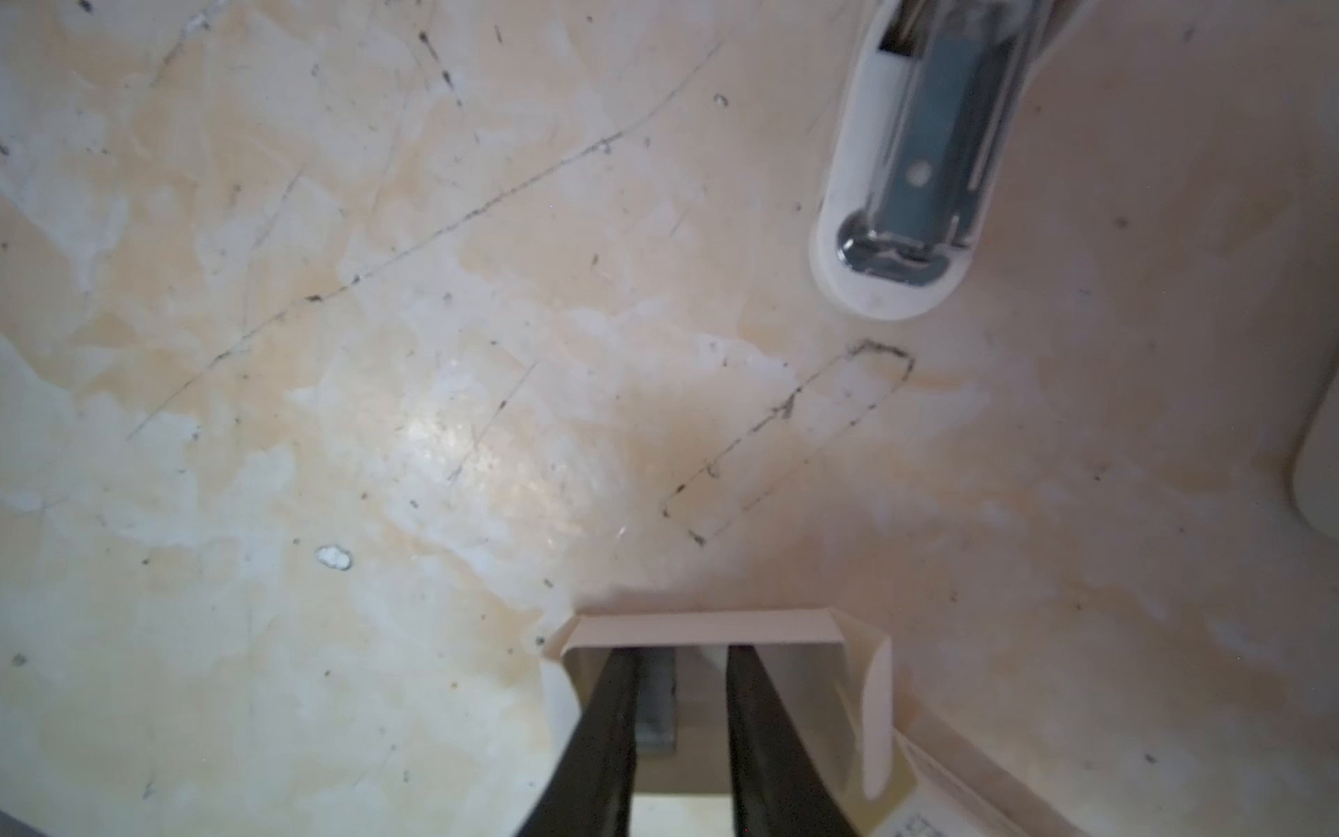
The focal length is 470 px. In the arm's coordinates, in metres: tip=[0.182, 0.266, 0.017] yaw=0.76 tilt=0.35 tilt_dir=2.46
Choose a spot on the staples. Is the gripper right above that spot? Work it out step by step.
Staples: pixel (656, 699)
Spot straight below the gripper: (673, 676)
Gap right in the picture ~ -0.003 m
Gap up in the picture ~ -0.003 m
Picture right, in the arm's axes = (cos(yaw), sin(yaw)) = (cos(0.76), sin(0.76)) = (0.725, 0.689)
Picture up, in the arm's axes = (-sin(yaw), cos(yaw)) = (-0.689, 0.725)
Move = gap right * picture right + gap up * picture up = -0.003 * (0.725, 0.689) + (-0.003) * (-0.689, 0.725) = (0.000, -0.004) m
Goal = tip + move = (0.182, 0.266) + (0.000, -0.004) = (0.182, 0.262) m
Distance to move = sqrt(0.000**2 + (-0.004)**2) = 0.004 m
Lined up (within 0.02 m)? 0.004 < 0.02, so yes
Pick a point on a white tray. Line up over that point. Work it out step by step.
White tray: pixel (696, 626)
Spot straight below the gripper: (673, 676)
Gap right in the picture ~ 0.005 m
Gap up in the picture ~ 0.008 m
Picture right, in the arm's axes = (cos(yaw), sin(yaw)) = (cos(0.76), sin(0.76)) = (0.725, 0.689)
Picture up, in the arm's axes = (-sin(yaw), cos(yaw)) = (-0.689, 0.725)
Move = gap right * picture right + gap up * picture up = 0.005 * (0.725, 0.689) + 0.008 * (-0.689, 0.725) = (-0.002, 0.009) m
Goal = tip + move = (0.182, 0.266) + (-0.002, 0.009) = (0.180, 0.275) m
Distance to move = sqrt((-0.002)**2 + 0.009**2) = 0.009 m
Lined up before moving (within 0.02 m)? 0.009 < 0.02, so yes
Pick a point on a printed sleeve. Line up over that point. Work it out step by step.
Printed sleeve: pixel (942, 801)
Spot straight below the gripper: (673, 676)
Gap right in the picture ~ 0.051 m
Gap up in the picture ~ -0.020 m
Picture right, in the arm's axes = (cos(yaw), sin(yaw)) = (cos(0.76), sin(0.76)) = (0.725, 0.689)
Picture up, in the arm's axes = (-sin(yaw), cos(yaw)) = (-0.689, 0.725)
Move = gap right * picture right + gap up * picture up = 0.051 * (0.725, 0.689) + (-0.020) * (-0.689, 0.725) = (0.051, 0.021) m
Goal = tip + move = (0.182, 0.266) + (0.051, 0.021) = (0.233, 0.287) m
Distance to move = sqrt(0.051**2 + 0.021**2) = 0.055 m
Lined up before moving (within 0.02 m)? 0.055 >= 0.02, so no
